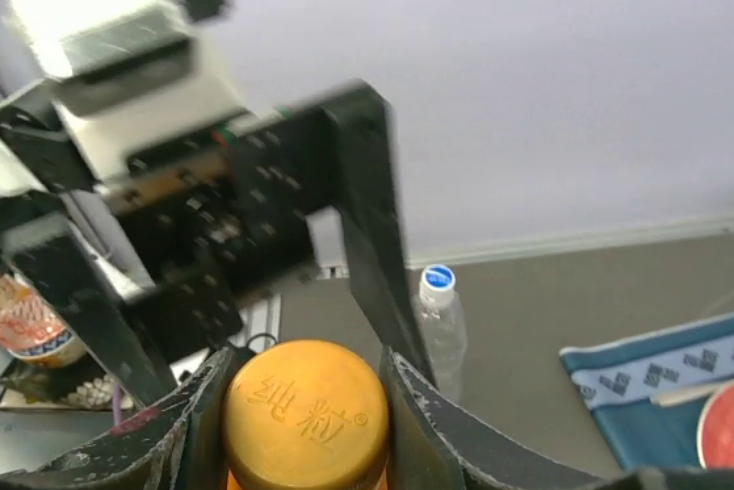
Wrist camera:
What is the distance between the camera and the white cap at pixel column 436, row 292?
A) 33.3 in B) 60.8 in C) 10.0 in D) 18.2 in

D

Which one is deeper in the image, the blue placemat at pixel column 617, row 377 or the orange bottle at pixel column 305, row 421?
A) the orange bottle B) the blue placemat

B

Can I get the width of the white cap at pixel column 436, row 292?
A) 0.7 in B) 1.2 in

B

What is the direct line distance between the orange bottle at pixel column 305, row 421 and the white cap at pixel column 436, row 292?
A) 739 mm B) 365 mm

B

